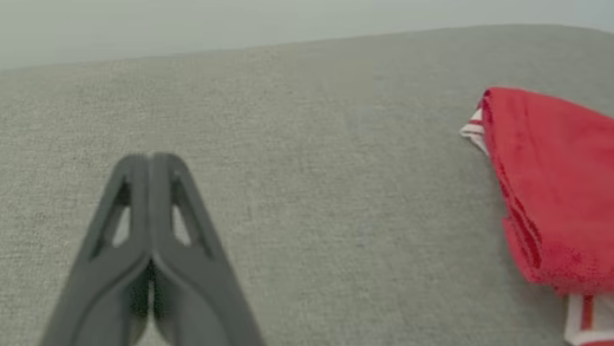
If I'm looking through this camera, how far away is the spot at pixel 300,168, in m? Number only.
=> 0.318
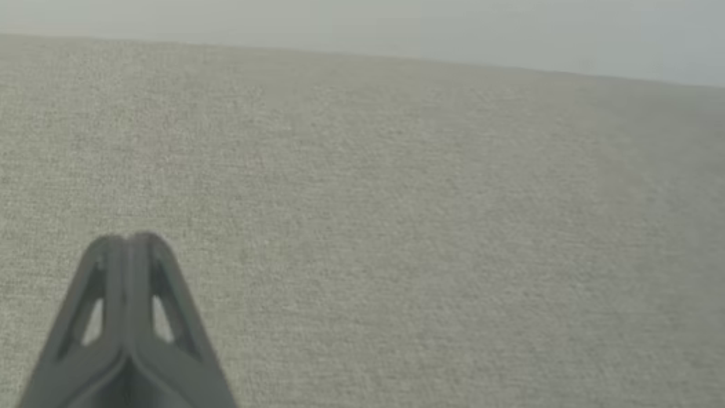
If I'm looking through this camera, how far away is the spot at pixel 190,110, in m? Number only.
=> 0.364
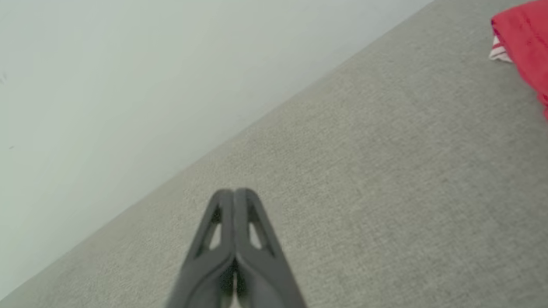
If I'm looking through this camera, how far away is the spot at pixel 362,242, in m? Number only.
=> 0.226
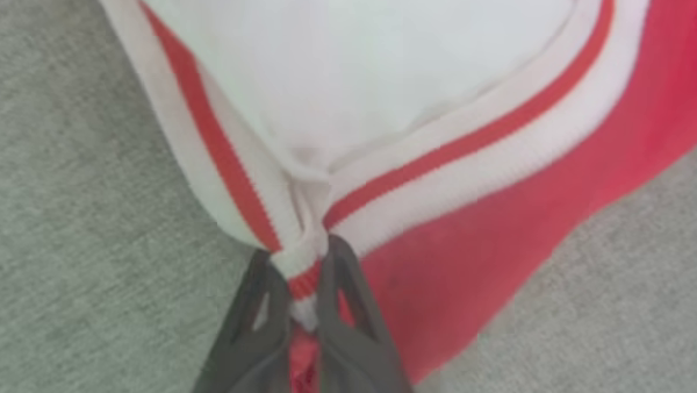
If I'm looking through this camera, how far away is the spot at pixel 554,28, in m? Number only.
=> 0.110
